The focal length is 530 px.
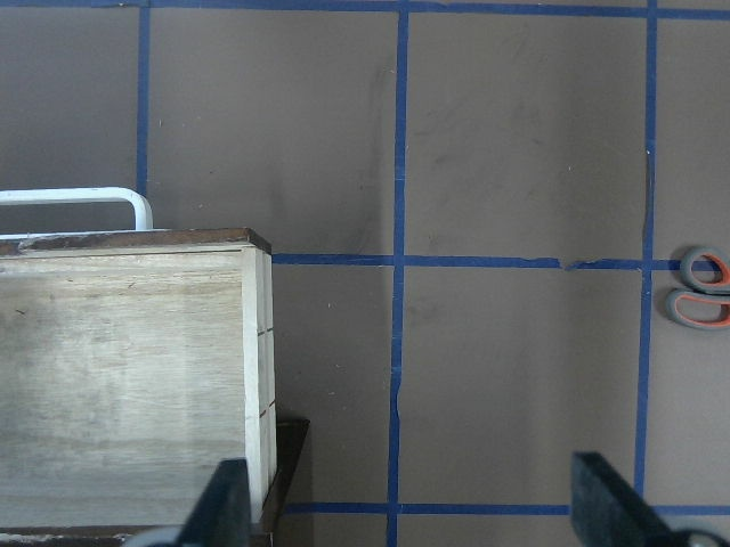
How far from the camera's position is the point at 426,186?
1.648ft

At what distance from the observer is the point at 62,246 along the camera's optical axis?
0.322 metres

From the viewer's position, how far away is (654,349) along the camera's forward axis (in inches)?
20.09

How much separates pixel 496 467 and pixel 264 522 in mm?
262

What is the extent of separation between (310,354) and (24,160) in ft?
1.073

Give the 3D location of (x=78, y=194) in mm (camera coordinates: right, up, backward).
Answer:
(-192, 54, -352)

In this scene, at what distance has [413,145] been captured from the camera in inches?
19.71

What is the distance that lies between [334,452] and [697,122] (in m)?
0.470

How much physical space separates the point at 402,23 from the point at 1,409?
0.461m

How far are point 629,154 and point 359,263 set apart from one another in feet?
0.908

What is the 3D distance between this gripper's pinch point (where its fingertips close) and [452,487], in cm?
38.8

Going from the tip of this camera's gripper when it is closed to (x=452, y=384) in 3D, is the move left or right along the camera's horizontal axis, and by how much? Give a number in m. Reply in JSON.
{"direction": "right", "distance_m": 0.070}

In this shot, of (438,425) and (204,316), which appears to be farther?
(438,425)

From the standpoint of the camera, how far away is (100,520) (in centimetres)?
37.6

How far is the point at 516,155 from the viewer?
0.502m

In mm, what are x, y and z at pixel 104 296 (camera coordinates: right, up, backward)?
(-191, -15, -385)

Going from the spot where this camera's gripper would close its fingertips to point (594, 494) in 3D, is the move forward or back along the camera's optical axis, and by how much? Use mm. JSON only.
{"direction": "back", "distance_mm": 31}

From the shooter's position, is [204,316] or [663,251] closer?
[204,316]

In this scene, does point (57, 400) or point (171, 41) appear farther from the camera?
point (171, 41)

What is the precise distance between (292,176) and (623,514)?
0.431 meters

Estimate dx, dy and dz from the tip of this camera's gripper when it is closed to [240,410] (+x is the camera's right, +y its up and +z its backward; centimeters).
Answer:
(-10.3, -4.0, -22.0)

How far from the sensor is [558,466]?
1.683 ft

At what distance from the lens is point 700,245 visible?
1.665ft

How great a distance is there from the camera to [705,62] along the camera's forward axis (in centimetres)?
50.1

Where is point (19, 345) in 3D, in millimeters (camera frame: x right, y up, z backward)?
(-251, -51, -382)
